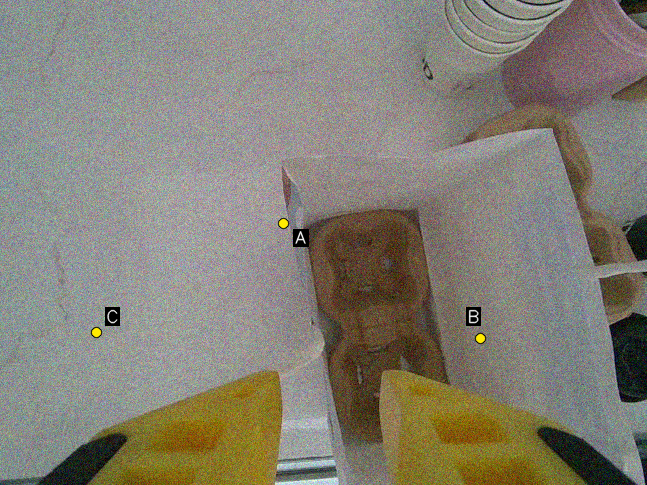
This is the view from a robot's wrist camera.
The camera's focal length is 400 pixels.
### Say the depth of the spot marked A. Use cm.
42.2

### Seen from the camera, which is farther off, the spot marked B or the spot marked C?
spot marked C

